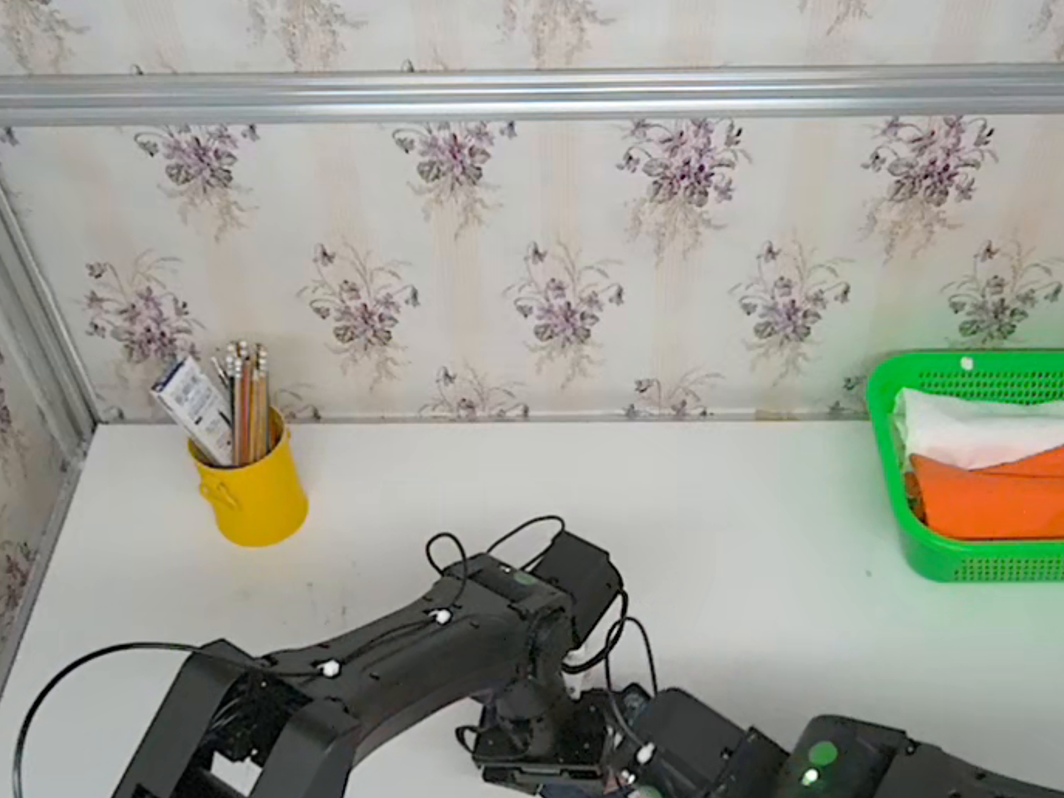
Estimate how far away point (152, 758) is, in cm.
53.3
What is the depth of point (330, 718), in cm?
52.5
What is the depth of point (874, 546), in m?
1.132
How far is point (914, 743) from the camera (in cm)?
57.2
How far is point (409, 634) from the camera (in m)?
0.619
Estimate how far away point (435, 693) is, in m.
0.629
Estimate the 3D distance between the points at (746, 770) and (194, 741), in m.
0.294
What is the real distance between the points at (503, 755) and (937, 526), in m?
0.459
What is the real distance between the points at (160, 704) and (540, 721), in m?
0.321
